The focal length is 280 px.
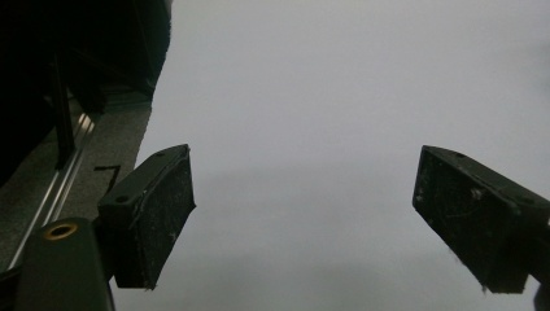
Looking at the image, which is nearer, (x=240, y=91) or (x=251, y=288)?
(x=251, y=288)

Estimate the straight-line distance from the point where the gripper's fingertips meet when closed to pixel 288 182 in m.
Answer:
0.075

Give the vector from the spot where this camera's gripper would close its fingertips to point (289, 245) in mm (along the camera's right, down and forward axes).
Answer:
(-1, 43, 45)

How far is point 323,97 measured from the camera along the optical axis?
0.797 ft

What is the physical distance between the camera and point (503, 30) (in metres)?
0.301

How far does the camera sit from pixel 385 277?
5.67 inches

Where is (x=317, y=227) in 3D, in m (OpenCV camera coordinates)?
(0.025, 0.042, 0.165)

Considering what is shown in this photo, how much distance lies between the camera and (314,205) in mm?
175

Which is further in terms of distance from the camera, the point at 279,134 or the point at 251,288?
the point at 279,134

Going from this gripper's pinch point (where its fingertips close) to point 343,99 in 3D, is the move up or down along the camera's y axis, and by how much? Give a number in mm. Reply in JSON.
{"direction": "up", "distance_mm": 56}

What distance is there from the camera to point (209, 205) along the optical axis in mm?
179

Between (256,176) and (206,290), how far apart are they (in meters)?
0.076

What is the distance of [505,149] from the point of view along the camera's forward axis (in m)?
0.192

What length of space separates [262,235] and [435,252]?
0.094 metres

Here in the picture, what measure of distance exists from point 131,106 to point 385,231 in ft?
4.396

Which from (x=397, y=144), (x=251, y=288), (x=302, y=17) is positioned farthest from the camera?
(x=302, y=17)

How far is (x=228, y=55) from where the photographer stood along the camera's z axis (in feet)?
0.978

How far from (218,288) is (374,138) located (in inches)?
5.76

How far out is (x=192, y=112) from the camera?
0.788 ft

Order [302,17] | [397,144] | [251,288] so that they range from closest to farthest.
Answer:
[251,288], [397,144], [302,17]

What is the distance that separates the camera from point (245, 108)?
0.240 meters

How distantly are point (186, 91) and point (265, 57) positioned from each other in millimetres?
89

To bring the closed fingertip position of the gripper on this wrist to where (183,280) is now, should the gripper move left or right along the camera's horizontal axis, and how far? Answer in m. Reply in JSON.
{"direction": "left", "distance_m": 0.058}

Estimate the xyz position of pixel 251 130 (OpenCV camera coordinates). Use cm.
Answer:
(-1.9, -2.0, 22.2)

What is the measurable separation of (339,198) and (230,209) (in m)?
0.069

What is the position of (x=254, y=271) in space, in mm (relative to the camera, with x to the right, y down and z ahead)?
(-11, 62, 151)
